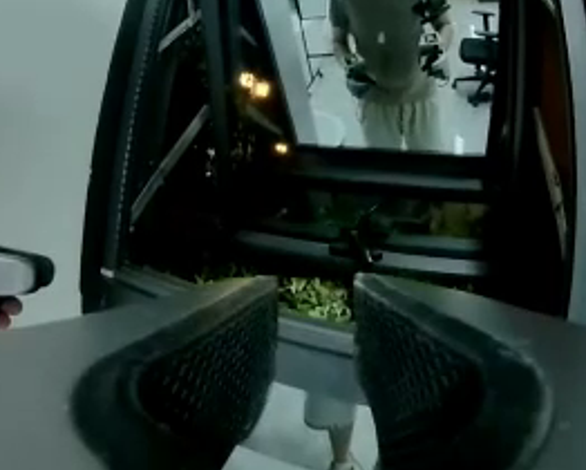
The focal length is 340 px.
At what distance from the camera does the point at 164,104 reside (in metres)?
0.620

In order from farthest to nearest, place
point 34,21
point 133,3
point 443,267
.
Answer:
point 443,267 → point 133,3 → point 34,21

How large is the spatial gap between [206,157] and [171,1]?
369mm

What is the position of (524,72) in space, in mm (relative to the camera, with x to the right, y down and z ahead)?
(419, -262, 475)

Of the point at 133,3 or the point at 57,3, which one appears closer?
the point at 57,3

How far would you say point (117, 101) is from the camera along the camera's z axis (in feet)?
1.809

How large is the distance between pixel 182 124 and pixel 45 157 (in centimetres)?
30.9

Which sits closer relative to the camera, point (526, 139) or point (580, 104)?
point (580, 104)

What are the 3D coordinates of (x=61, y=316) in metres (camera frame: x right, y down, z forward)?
(-0.383, 0.158, 0.540)

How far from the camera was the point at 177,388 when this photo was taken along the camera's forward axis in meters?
0.070

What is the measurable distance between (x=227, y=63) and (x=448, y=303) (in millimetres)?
806

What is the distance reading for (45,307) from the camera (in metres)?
0.511

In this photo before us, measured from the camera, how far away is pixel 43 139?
44.7 cm

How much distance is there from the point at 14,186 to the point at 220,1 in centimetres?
60.3

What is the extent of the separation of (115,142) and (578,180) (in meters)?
0.705

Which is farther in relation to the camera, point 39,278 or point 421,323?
point 39,278

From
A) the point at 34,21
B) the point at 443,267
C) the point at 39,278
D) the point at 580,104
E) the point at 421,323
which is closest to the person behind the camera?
the point at 421,323

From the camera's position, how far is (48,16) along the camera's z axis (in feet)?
1.248

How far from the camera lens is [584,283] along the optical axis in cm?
31.9

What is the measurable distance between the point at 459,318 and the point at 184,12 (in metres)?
0.783

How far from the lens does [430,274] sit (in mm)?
719

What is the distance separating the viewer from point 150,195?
0.643m

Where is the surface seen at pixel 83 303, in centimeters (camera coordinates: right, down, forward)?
(-36.5, 13.9, 58.1)
